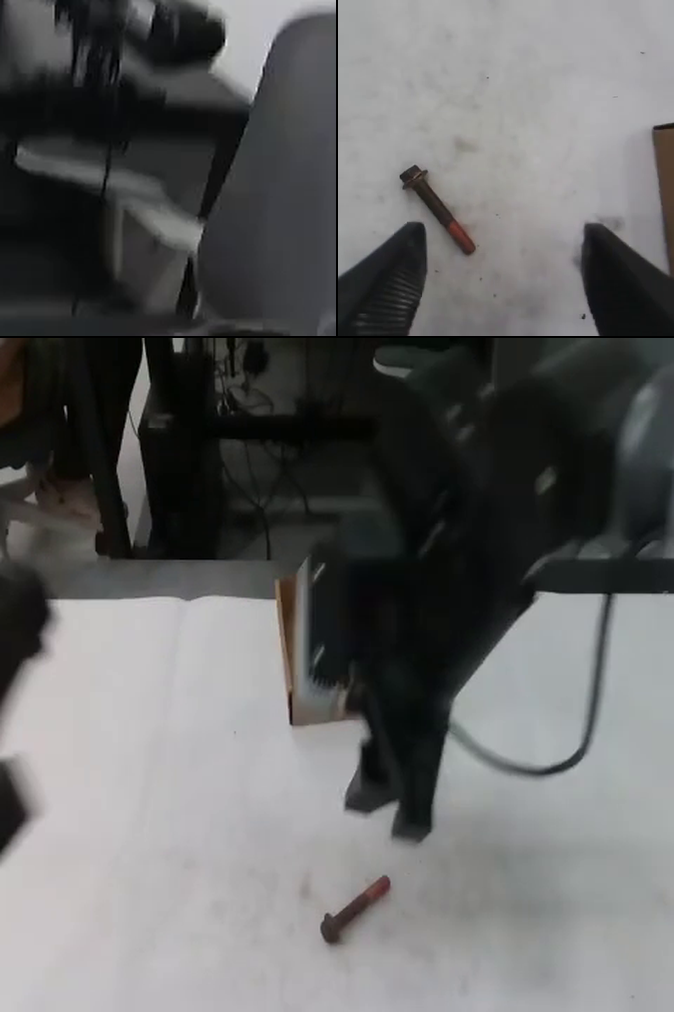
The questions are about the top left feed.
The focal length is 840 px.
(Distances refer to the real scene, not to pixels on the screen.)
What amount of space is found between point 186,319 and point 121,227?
2.660ft

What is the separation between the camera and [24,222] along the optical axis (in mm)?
2510

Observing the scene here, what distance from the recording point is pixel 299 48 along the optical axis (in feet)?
4.327

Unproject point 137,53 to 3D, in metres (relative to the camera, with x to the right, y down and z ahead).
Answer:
(-0.046, -0.173, 1.279)

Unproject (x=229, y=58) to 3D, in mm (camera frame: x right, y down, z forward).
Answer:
(121, -216, 1659)

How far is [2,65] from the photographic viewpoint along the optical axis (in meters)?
1.487

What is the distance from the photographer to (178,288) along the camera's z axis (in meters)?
1.829

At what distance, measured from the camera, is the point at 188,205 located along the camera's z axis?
60.16 inches

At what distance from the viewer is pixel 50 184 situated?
107.21 inches

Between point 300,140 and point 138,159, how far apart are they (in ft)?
1.166

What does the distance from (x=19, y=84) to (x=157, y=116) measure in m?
0.241

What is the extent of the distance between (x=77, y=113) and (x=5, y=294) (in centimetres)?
92.7

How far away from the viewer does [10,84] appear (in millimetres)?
1403

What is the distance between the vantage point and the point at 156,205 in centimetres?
146.5

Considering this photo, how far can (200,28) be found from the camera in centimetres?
119.1

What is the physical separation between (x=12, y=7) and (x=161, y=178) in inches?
26.34

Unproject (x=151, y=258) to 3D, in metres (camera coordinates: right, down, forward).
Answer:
(-0.039, 0.213, 1.984)
